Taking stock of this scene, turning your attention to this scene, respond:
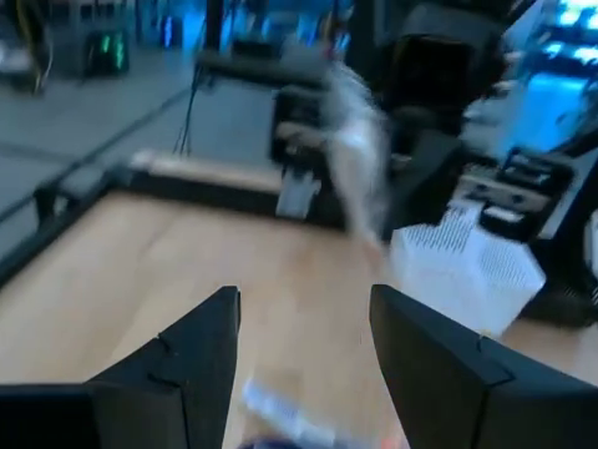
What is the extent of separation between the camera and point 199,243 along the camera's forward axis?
560 millimetres

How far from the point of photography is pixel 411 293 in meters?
0.461

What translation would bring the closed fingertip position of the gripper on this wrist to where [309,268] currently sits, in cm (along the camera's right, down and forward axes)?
(1.3, 4.0, 44.3)

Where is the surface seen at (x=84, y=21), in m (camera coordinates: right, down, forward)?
(-2.279, -2.151, 4.087)

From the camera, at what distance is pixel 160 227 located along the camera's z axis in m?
0.578

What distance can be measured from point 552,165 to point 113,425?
0.875 feet

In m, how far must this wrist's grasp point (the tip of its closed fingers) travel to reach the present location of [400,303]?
0.028

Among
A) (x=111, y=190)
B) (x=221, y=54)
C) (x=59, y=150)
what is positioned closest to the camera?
(x=111, y=190)

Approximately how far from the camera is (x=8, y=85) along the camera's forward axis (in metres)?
3.711

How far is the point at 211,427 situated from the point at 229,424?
0.302 meters

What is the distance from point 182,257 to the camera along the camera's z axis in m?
0.528

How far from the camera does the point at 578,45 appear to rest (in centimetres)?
435.1

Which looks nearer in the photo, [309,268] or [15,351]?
[15,351]

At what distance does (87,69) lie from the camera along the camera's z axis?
4.176 m

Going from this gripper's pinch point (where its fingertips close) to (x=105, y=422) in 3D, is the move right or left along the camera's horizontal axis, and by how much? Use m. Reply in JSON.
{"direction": "left", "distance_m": 0.019}

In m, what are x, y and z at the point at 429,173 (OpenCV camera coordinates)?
(0.073, -0.028, 0.234)

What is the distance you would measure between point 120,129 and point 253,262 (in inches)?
122.80

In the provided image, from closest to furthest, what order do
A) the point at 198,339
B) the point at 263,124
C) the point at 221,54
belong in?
the point at 198,339
the point at 221,54
the point at 263,124

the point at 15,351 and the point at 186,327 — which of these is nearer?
the point at 186,327

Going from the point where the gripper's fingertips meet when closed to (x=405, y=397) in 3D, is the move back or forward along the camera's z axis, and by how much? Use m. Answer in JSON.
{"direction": "back", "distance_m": 0.023}

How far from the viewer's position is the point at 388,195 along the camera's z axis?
0.729 ft

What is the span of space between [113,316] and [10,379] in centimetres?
10.9

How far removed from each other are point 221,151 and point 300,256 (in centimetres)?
255.5

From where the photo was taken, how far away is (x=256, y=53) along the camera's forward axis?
1.065 m

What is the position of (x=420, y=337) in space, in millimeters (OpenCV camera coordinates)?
(23, 22, 79)

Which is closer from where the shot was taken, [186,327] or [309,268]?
[186,327]

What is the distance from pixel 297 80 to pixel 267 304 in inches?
27.70
